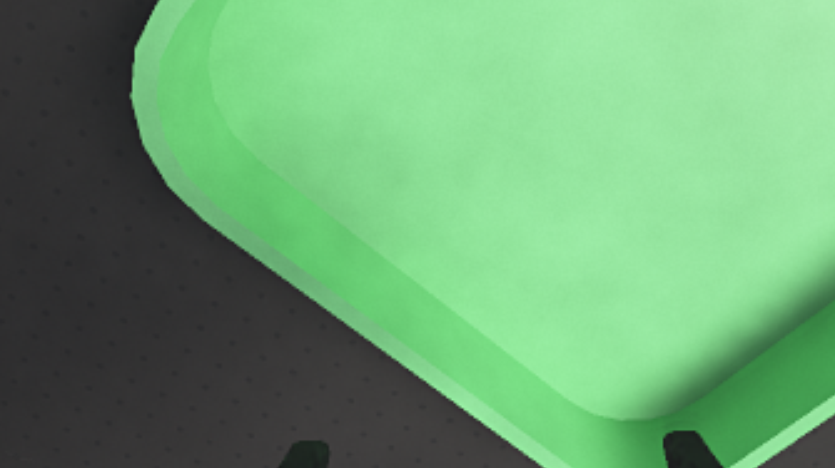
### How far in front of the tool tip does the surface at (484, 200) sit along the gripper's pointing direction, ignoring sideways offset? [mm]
101 millimetres

